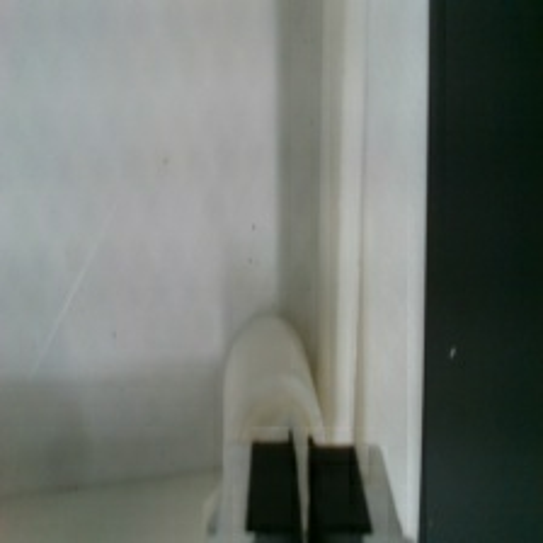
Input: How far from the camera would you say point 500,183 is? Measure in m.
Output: Estimated at 0.151 meters.
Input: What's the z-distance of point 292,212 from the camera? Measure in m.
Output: The camera is 0.139 meters from point 292,212.
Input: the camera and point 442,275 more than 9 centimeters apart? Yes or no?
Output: yes
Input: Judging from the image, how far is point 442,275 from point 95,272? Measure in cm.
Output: Somewhere around 13.0 centimeters.
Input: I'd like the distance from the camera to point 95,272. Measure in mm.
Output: 133 millimeters or so.
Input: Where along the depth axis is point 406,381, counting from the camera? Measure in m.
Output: 0.123 meters or so.
